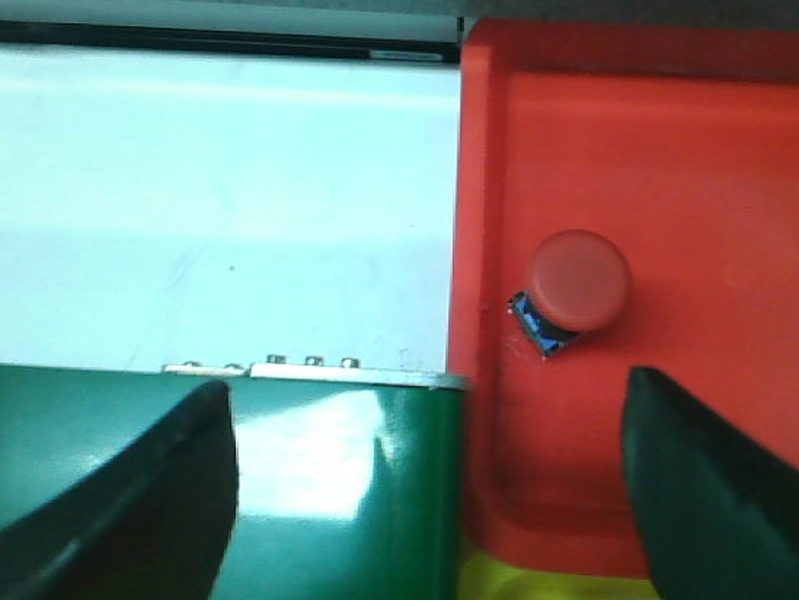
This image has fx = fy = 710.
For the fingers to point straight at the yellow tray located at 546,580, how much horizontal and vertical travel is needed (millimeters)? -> Right by 42 mm and down by 147 mm
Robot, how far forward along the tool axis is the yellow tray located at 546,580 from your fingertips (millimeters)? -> 112 mm
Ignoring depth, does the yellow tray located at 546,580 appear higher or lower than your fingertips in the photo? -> Lower
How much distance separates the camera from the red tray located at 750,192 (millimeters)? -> 352 mm
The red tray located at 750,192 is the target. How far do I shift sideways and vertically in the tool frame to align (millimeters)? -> Right by 154 mm and down by 34 mm
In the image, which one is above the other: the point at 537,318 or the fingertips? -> The point at 537,318
